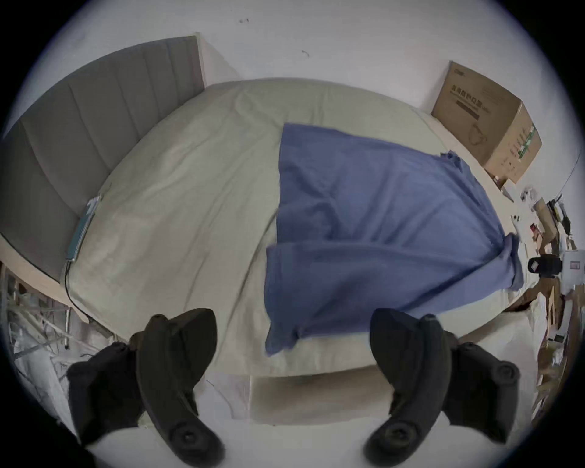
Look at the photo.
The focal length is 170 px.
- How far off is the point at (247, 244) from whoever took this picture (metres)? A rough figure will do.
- 0.20 m.
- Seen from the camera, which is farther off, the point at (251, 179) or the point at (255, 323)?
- The point at (251, 179).
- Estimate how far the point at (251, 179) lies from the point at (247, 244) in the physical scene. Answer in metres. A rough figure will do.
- 0.11 m.
